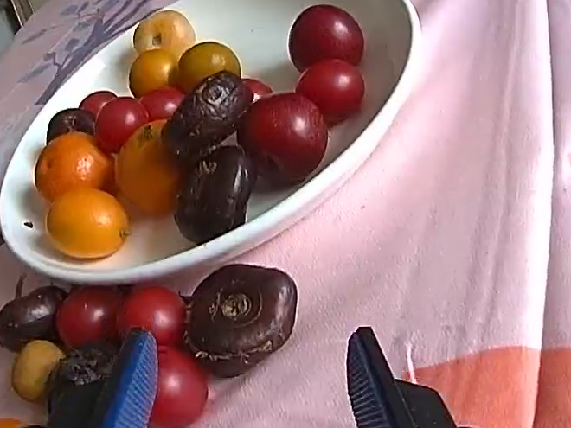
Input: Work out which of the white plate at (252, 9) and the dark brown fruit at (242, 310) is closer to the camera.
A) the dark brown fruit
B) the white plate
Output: A
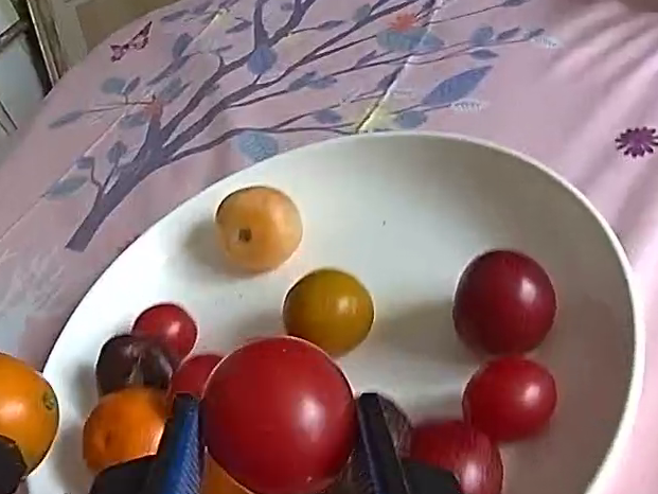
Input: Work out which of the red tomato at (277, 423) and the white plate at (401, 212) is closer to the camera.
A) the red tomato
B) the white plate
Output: A
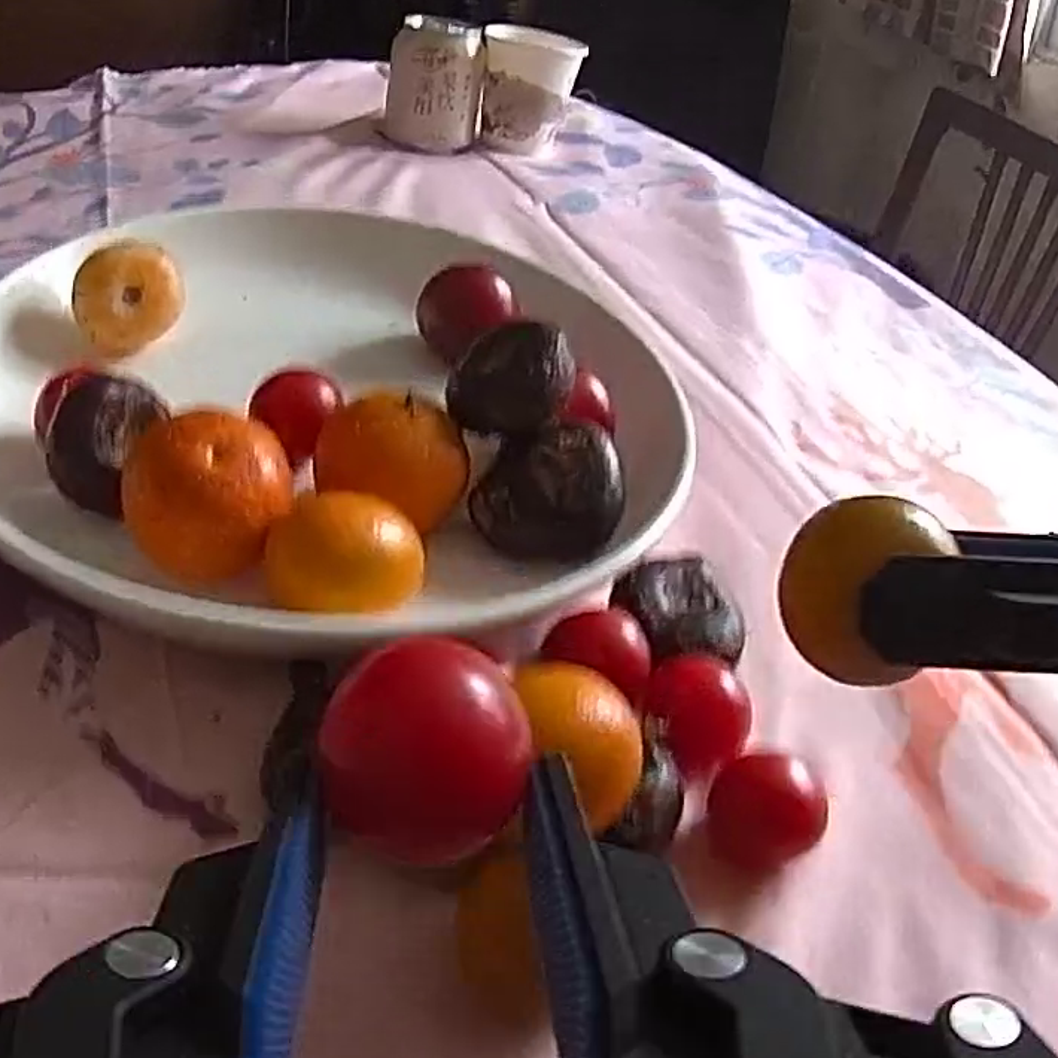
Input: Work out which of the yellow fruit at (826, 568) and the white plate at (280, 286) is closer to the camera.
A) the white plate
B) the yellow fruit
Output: B
